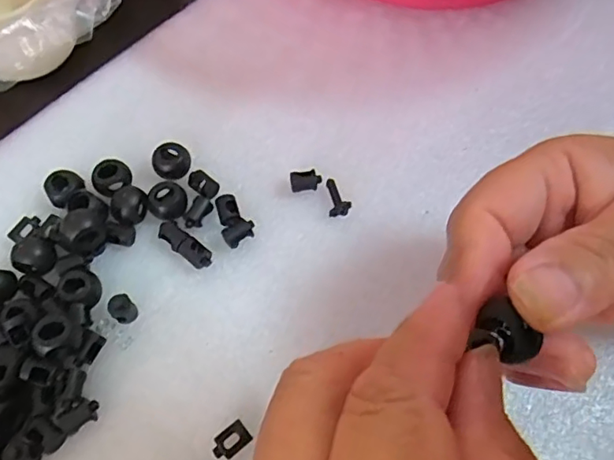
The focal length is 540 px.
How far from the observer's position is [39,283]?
0.229m

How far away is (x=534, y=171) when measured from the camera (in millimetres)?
169

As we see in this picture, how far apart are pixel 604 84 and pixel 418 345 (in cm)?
23.2

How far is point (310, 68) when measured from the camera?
295 mm

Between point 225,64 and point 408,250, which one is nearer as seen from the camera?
point 408,250

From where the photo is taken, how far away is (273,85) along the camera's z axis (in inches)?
11.44

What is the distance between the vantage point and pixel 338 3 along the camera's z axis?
31.6 centimetres

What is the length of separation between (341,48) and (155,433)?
21.8 centimetres

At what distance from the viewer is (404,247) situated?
0.247 m

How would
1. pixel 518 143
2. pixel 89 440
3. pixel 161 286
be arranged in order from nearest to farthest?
1. pixel 89 440
2. pixel 161 286
3. pixel 518 143

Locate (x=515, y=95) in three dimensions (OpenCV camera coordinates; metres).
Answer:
(0.109, -0.070, 0.283)

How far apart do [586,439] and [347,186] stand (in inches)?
5.65

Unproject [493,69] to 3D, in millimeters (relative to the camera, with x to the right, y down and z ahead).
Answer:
(100, -86, 290)

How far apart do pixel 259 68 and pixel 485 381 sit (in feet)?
0.726

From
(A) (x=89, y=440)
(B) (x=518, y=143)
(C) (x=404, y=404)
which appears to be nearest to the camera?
(C) (x=404, y=404)

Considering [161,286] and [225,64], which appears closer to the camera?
[161,286]

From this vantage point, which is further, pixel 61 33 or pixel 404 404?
pixel 61 33

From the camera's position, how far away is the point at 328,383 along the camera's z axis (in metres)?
0.120

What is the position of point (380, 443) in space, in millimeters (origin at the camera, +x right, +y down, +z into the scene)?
(14, 40, 102)

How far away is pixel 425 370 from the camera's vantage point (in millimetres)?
112

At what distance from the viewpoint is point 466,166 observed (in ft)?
0.868

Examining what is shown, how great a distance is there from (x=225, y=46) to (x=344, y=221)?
0.129m

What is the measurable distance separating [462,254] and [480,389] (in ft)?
0.158
